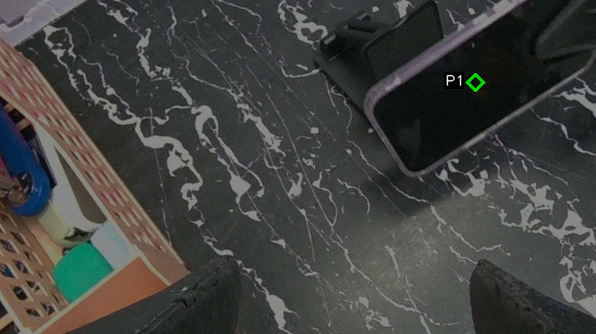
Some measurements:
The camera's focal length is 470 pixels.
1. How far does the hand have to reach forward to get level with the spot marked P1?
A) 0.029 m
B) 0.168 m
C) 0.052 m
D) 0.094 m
B)
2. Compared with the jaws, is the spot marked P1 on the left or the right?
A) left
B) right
B)
